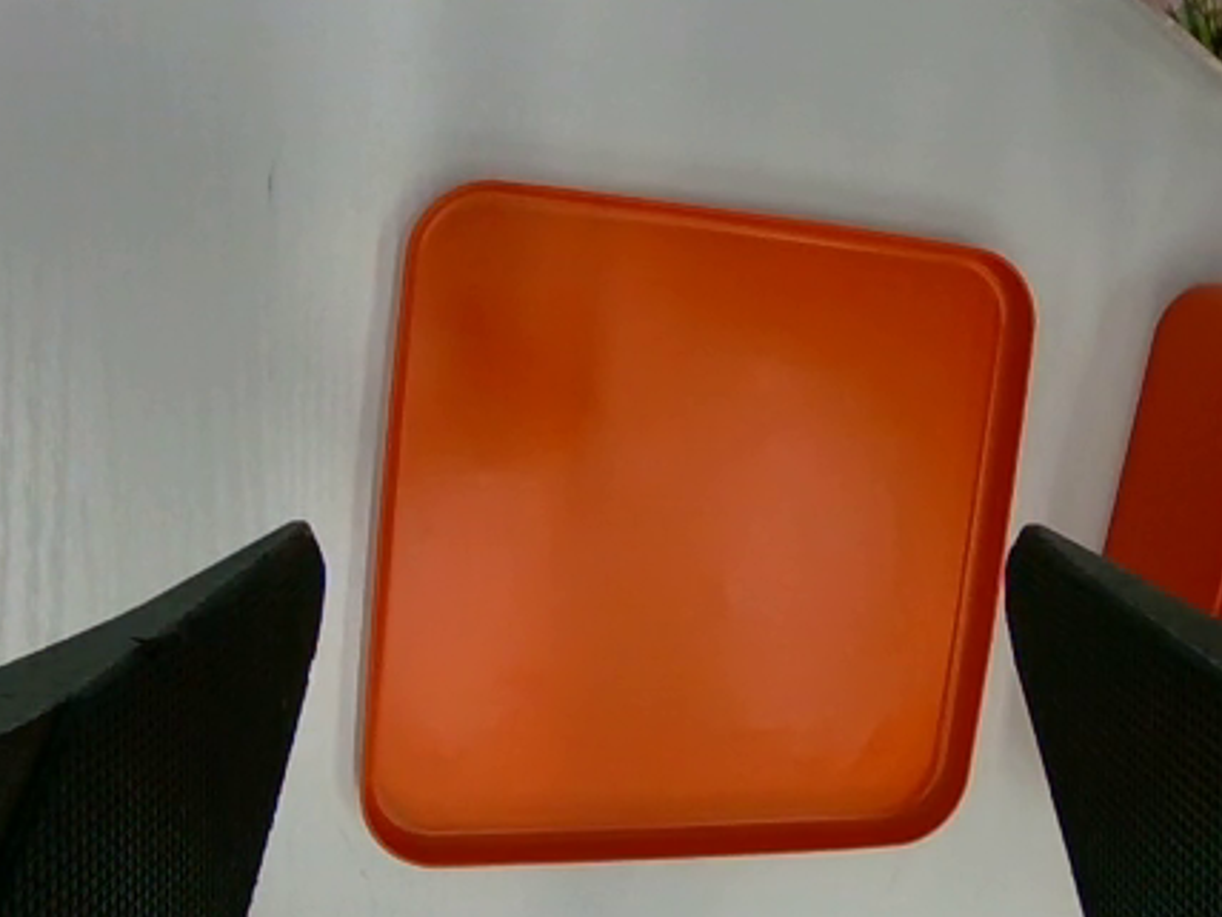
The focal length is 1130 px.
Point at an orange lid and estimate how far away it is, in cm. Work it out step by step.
Location: (700, 469)
Edges: (647, 856), (729, 216)
Size in the image = sqrt((729 - 647)^2 + (856 - 216)^2) = 645 px
Physical size ≈ 18.8 cm
Distance from the camera = focal length * physical size / size in the image = 1130 * 18.8 / 645 = 32.9 cm
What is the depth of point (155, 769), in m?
0.102
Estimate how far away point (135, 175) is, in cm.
26.6
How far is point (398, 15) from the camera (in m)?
0.279
